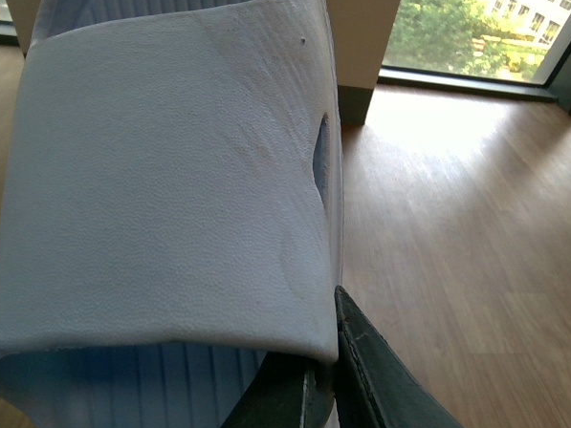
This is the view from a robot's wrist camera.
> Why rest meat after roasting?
Resting lets the juices settle so the meat stays moist when it is cut.
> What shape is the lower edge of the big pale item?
Its lower edge is a curved arch.
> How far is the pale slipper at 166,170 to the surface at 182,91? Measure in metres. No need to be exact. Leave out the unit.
0.02
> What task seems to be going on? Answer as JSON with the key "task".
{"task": "holding or moving a slipper-like item with a gripper"}
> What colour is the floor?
The floor is brown.
